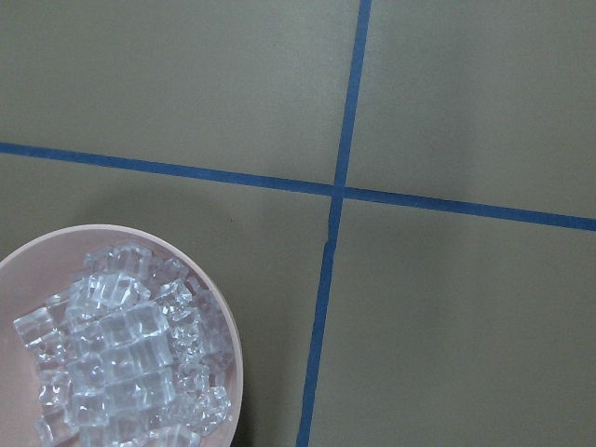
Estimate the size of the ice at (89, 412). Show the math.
Actual span ≈ 2.4 cm
Endpoints: (89, 393), (90, 425)
Apparent span = √((90 − 89)² + (425 − 393)²) = 32 px
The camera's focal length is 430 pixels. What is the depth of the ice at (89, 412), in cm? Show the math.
Distance = focal length × actual span ÷ apparent span = 430 × 2.4 ÷ 32 = 32.2 cm
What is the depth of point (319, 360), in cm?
36.5
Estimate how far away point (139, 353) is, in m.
0.318
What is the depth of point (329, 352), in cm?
36.5
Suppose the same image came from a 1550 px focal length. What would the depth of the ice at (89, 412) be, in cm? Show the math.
Distance = focal length × actual span ÷ apparent span = 1550 × 2.4 ÷ 32 = 116.2 cm
